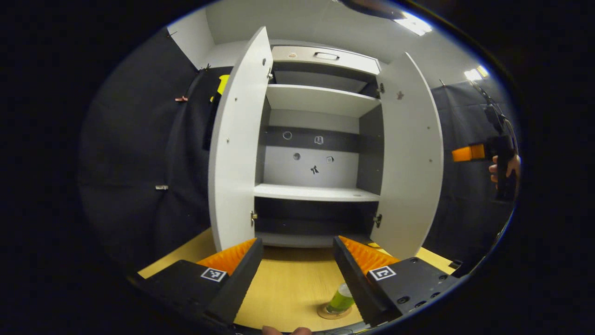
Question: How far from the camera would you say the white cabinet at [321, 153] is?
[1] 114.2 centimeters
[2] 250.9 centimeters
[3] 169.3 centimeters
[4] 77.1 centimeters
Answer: 4

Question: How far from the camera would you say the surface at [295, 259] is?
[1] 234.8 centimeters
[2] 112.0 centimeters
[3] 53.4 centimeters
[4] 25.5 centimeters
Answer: 3

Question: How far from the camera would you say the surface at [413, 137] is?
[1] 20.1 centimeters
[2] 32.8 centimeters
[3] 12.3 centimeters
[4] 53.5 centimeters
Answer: 2

